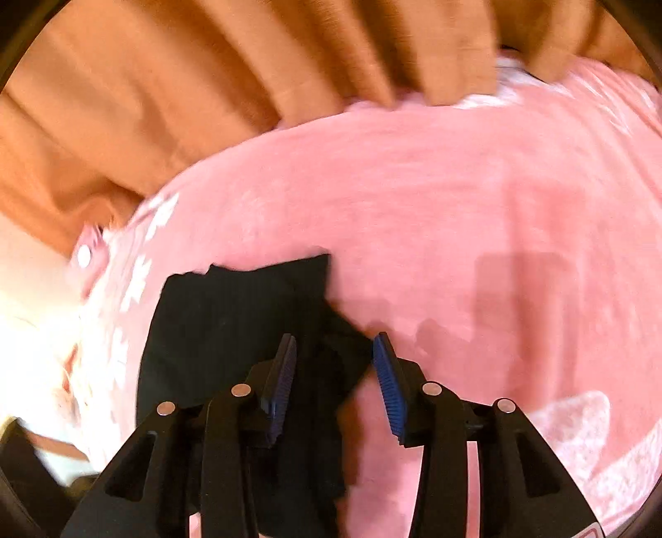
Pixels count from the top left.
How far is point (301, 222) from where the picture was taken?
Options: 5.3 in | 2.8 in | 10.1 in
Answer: 10.1 in
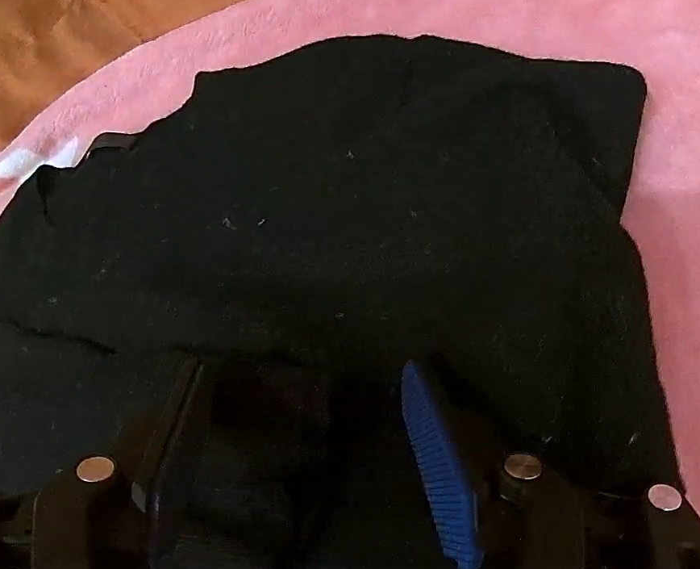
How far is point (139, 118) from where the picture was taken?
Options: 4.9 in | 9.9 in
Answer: 9.9 in
